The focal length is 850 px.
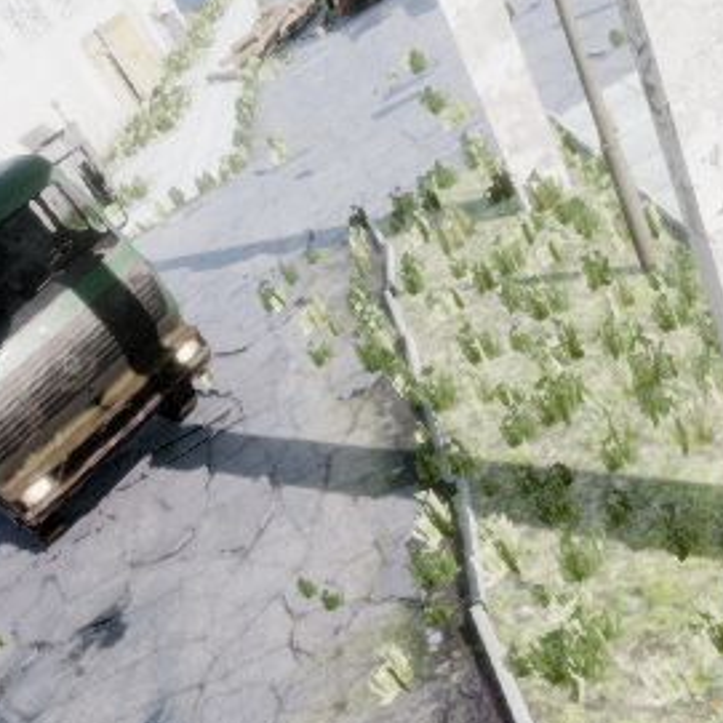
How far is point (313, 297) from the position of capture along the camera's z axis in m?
11.6

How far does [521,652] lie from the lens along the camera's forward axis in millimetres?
5487

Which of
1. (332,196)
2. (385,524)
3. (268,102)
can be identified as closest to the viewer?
(385,524)

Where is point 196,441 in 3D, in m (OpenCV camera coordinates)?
(-2.10, 1.06, 10.71)

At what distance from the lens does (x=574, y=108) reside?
13.5 metres

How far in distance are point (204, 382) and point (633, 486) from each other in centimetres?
699

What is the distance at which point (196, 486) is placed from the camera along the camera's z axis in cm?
965

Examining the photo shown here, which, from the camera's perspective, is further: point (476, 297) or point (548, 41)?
point (548, 41)

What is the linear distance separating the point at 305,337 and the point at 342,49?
1876 cm

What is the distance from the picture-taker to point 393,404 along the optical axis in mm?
9069

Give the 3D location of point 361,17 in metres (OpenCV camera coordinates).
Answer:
(-0.08, -11.04, 31.27)

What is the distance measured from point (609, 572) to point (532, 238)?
5446 mm

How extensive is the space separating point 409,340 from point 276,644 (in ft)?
13.5

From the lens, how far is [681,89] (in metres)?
3.76

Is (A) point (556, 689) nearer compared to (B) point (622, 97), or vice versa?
(A) point (556, 689)

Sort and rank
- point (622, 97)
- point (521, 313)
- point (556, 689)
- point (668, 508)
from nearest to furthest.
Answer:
point (556, 689), point (668, 508), point (521, 313), point (622, 97)

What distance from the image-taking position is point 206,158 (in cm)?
2601

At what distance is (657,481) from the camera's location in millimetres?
6233

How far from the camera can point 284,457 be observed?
30.5 feet

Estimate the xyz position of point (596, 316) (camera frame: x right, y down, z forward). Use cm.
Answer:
(224, -36, 852)

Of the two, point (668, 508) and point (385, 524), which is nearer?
point (668, 508)

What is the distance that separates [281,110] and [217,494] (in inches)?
721

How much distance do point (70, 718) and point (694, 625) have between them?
18.1ft
